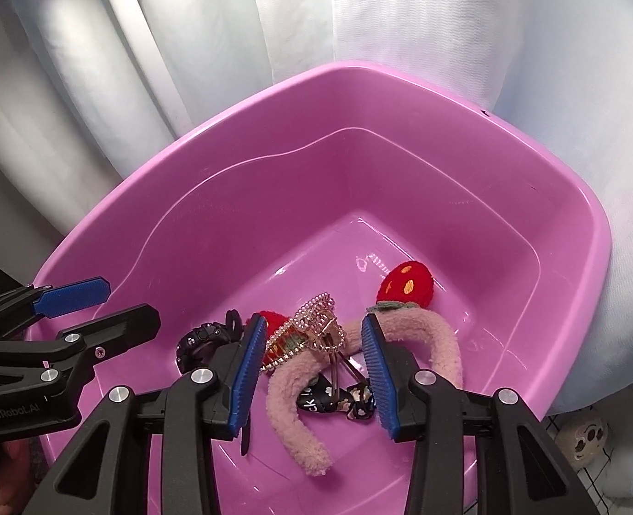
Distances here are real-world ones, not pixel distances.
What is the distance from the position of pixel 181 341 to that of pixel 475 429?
25.4 centimetres

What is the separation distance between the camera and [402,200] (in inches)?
10.48

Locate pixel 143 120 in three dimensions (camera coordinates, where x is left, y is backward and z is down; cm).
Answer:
(22.8, -29.0, -18.0)

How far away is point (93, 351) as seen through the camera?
3.17 inches

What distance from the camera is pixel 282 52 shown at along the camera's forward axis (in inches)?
9.93

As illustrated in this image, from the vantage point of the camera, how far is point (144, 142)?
0.994 ft

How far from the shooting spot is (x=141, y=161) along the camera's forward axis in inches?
12.28

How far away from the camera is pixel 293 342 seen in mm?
237

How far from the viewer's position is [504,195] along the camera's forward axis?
0.165 meters

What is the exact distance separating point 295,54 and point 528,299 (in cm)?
32.2

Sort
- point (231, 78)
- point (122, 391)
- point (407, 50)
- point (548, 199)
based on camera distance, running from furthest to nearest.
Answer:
point (231, 78) → point (407, 50) → point (548, 199) → point (122, 391)

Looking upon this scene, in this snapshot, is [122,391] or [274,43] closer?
[122,391]

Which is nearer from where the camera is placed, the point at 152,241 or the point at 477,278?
the point at 152,241

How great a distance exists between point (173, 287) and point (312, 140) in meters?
0.188

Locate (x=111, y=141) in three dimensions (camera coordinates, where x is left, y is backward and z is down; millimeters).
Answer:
(253, -262, -144)

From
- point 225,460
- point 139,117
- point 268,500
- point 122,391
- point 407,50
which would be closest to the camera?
point 122,391

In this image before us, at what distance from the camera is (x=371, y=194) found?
0.299 metres

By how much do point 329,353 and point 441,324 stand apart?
104mm

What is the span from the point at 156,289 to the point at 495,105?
12.53 inches

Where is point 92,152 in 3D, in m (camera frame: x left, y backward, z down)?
(0.339, -0.307, -0.159)

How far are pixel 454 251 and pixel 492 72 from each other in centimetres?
16.0

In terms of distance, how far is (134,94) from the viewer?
0.858 ft

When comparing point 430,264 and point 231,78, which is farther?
point 231,78
